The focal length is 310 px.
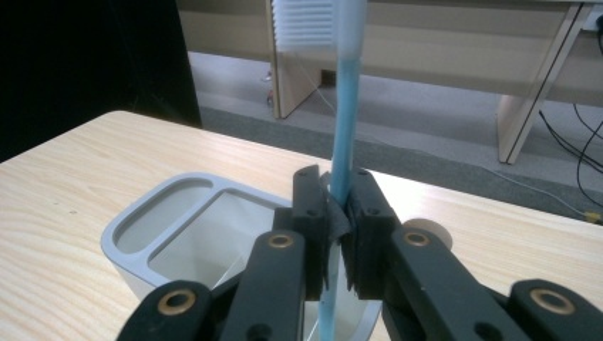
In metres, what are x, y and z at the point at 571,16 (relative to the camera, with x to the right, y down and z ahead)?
(0.881, -0.503, 1.005)

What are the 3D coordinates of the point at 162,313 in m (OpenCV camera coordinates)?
(-0.023, 0.024, 0.052)

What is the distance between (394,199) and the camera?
1.132 feet

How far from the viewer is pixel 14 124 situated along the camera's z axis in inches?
36.45

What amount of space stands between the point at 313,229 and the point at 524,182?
1554 mm

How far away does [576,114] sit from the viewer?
1.720 m

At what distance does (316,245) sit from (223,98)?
202.2cm

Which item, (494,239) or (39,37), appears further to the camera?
(39,37)

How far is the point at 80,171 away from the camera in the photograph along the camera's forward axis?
0.402m

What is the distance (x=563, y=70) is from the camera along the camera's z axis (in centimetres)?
110.6

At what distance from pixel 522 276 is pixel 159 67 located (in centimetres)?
135.1

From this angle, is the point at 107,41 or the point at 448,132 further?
the point at 448,132

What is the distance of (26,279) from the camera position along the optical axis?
10.87 inches

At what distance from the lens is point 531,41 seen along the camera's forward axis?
1.072 meters

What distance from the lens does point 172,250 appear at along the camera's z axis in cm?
17.5

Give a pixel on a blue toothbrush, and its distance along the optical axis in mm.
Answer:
(344, 134), 84 mm

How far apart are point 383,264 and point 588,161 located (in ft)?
6.079

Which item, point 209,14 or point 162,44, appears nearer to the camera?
point 162,44
